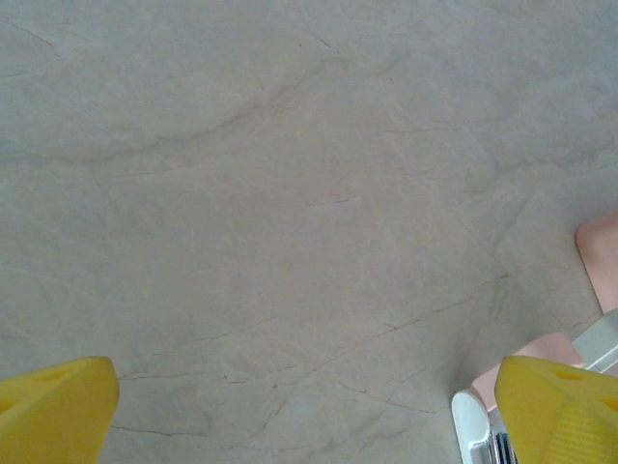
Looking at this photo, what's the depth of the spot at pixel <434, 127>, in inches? 10.7 inches
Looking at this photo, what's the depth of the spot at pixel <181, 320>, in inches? 7.2 inches
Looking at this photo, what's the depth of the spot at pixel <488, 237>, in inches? 10.2 inches
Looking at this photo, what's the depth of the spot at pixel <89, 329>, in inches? 6.6 inches
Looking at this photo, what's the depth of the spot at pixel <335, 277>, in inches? 8.4 inches
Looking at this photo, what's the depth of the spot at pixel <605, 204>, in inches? 12.2 inches
